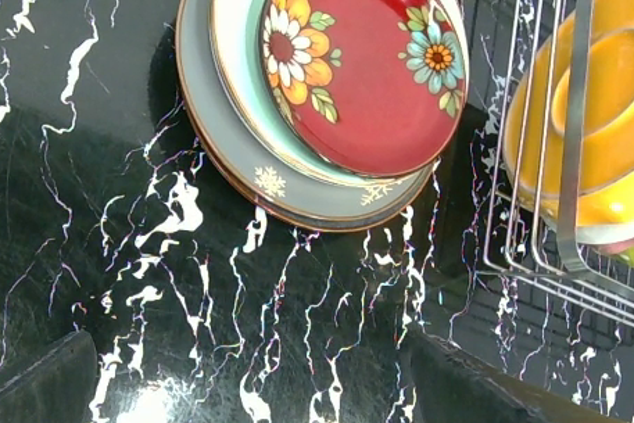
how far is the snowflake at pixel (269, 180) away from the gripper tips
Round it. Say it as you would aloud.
twenty-one centimetres
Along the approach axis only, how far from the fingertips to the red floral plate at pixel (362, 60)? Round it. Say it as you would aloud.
twenty-seven centimetres
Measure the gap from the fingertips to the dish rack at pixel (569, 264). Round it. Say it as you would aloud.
twenty-nine centimetres
